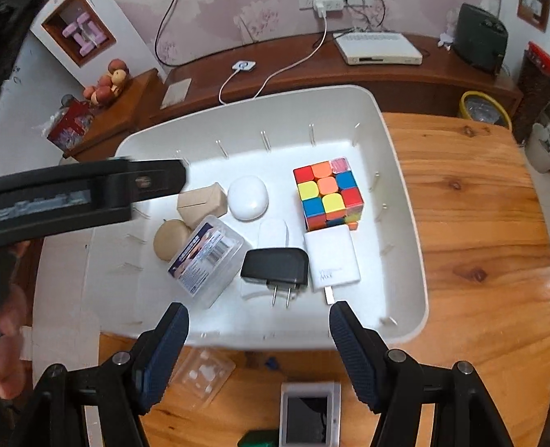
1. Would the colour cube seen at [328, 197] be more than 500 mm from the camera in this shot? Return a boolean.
False
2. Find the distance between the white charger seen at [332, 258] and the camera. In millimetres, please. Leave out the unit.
221
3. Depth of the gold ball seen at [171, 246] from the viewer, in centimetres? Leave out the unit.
27.5
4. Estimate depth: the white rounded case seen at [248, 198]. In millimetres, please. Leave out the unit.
273
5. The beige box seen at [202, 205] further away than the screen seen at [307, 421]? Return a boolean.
True
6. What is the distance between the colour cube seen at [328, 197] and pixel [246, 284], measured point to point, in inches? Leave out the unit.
4.3
